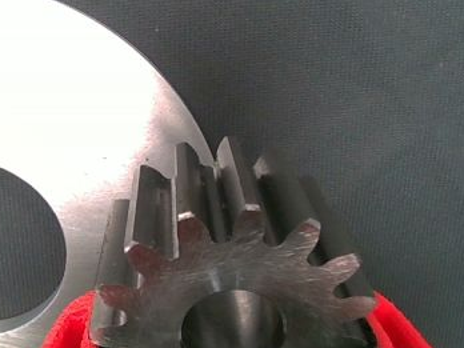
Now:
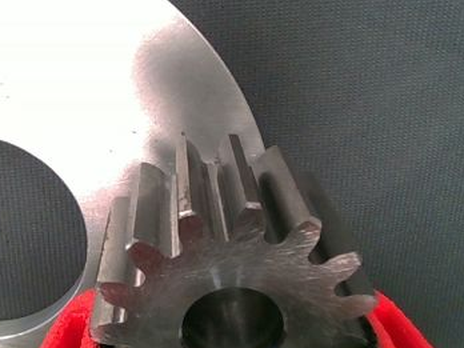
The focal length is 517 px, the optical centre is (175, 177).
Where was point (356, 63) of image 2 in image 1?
[297, 98]
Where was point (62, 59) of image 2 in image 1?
[42, 96]
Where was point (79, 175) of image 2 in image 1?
[58, 194]
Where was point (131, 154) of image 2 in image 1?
[103, 176]
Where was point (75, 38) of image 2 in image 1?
[53, 79]
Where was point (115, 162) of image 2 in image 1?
[90, 182]
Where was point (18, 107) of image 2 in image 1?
[5, 136]
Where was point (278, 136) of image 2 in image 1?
hidden
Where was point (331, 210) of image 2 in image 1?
on the gripper
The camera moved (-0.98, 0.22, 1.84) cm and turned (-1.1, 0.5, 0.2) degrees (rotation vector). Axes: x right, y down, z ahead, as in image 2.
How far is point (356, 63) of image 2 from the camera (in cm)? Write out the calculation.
Match in image 1: (297, 98)
Lens distortion: small
With the camera's turn undone = (297, 98) rotated by (1.1, -0.5, -0.2) degrees = (292, 88)
Shift in x = 292 − 356 = -64 px
Pixels from centre = 292 − 175 = 117 px
Depth = (focal length × move right − pixels from centre × move ahead) ÷ shift = (517 × (-0.98) − 117 × 1.84) ÷ (-64) = (-506.66 − 215.28) ÷ (-64) = -721.94 ÷ (-64) = 11.3 cm
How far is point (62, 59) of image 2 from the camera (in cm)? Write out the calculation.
Match in image 1: (42, 96)
Lens distortion: small
With the camera's turn undone = (42, 96) rotated by (1.1, -0.5, -0.2) degrees = (36, 86)
Shift in y = 86 − 59 = 27 px
Pixels from centre = 86 − 177 = -91 px
Depth = (focal length × move down − pixels from centre × move ahead) ÷ shift = (517 × 0.22 − (-91) × 1.84) ÷ 27 = (113.74 − (-167.44)) ÷ 27 = 281.18 ÷ 27 = 10.4 cm
